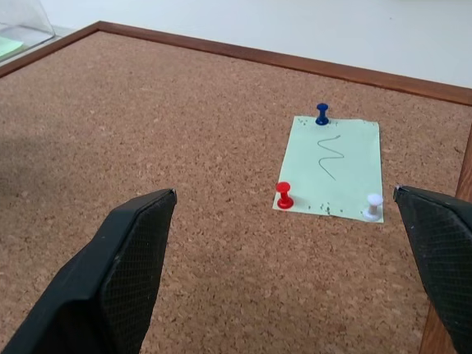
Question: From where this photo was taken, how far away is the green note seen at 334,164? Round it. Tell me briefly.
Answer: The camera is 0.17 m from the green note seen at 334,164.

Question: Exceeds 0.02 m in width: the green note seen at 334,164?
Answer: Yep.

